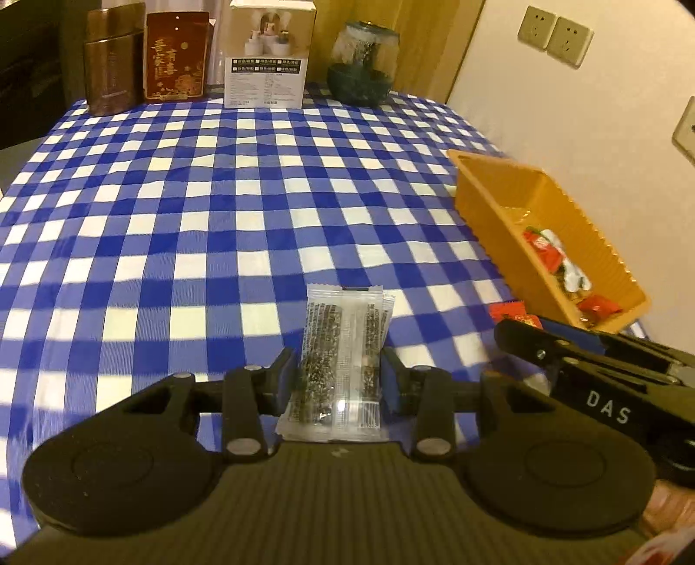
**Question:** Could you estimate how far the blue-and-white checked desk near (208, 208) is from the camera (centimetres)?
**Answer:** 30.6

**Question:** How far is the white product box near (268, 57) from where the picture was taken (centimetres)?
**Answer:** 41.9

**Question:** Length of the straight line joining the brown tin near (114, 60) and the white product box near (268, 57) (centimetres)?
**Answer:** 26.4

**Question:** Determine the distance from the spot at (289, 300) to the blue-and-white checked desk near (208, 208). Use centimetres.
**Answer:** 13.7

